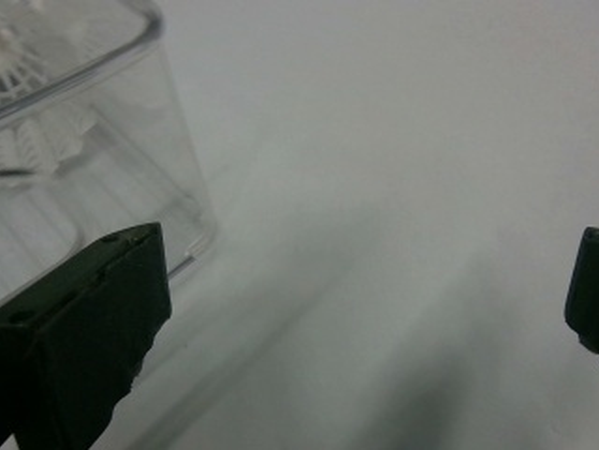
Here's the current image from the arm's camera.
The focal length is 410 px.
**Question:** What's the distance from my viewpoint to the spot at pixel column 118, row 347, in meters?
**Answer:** 0.07 m or so.

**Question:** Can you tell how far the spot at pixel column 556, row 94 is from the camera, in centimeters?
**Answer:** 19 cm from the camera.

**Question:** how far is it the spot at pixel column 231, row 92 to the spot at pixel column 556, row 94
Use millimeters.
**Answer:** They're about 154 mm apart.

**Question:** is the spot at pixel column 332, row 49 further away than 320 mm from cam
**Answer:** no

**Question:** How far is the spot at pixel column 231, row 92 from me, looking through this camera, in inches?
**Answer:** That's 7 in.

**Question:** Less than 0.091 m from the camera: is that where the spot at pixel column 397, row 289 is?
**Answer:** no

